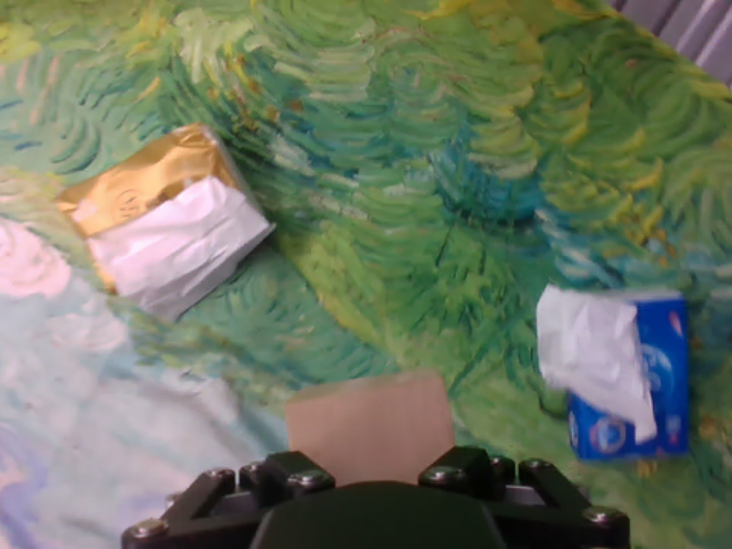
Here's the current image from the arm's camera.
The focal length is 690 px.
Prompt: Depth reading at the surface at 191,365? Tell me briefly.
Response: 61.2 centimetres, roughly.

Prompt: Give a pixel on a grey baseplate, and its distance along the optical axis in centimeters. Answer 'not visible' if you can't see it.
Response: not visible

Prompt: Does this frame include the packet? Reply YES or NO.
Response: YES

